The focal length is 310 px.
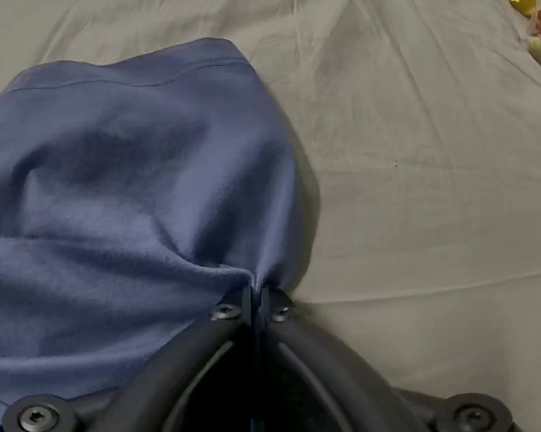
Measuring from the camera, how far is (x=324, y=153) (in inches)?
5.39

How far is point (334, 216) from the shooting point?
0.127 metres

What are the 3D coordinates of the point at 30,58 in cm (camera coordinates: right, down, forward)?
(-14.2, -8.6, 12.9)

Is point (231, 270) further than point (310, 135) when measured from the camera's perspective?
No

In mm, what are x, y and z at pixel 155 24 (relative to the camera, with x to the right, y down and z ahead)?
(-69, -112, 151)

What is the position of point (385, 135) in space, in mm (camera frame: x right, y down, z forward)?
(59, -39, 147)

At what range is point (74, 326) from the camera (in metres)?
0.093

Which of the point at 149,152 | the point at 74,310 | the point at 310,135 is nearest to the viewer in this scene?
the point at 74,310

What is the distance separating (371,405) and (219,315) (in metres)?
0.050

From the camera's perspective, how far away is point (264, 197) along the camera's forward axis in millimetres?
118

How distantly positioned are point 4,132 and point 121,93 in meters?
0.062

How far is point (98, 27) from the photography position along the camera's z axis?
144 millimetres

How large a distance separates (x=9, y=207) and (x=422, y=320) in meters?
0.175

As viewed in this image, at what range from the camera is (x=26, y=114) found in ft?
0.366

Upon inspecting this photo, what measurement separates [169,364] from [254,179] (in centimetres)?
7.3

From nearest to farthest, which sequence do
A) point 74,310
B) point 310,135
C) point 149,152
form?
point 74,310 < point 149,152 < point 310,135

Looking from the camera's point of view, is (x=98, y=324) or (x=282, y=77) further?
(x=282, y=77)

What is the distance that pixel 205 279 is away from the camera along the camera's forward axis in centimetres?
10.5

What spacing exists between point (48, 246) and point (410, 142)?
0.561ft

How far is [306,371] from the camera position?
6.9cm

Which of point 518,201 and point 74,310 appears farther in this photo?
point 518,201

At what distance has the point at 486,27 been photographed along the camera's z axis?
220 mm

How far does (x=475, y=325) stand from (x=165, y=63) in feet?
0.645
